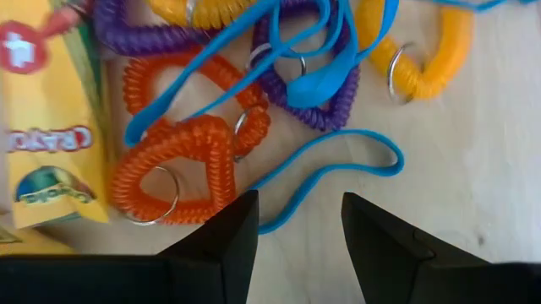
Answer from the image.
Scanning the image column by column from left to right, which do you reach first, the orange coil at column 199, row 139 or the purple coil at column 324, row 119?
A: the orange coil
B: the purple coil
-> A
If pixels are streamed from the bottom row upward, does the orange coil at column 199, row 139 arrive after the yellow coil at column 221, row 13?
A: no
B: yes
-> A
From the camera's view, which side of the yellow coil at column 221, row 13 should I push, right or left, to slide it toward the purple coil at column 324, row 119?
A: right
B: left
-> B
